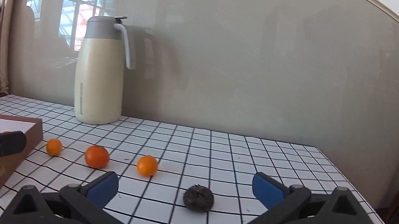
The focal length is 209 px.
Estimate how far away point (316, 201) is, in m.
0.07
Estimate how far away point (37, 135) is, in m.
0.35
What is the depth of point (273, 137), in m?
0.59
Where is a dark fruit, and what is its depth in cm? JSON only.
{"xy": [199, 198], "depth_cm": 26.0}
